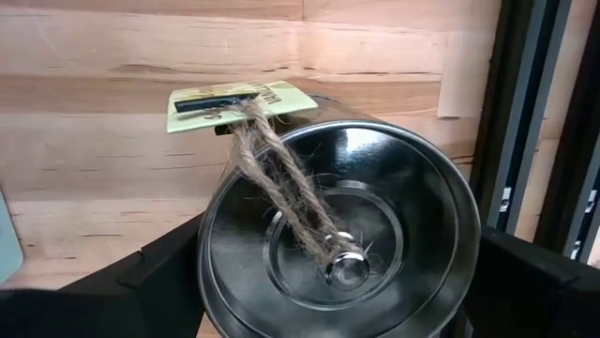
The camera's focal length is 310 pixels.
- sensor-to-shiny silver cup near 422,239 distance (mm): 87
